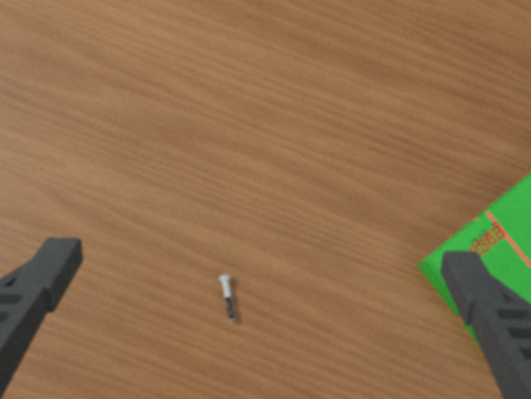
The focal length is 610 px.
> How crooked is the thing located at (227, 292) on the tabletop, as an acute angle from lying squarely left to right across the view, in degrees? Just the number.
78
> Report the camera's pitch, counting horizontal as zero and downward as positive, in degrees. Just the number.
72
